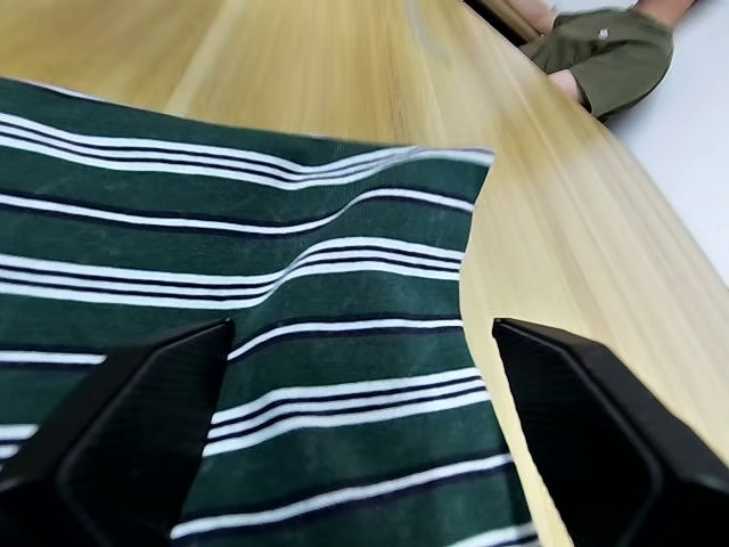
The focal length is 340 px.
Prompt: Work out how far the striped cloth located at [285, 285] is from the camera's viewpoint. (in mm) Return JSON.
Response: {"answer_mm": 126}

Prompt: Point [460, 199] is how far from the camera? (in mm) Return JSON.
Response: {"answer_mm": 174}

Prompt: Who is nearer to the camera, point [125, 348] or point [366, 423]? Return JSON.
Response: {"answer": "point [125, 348]"}

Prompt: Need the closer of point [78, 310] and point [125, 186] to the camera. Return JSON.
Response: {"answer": "point [78, 310]"}

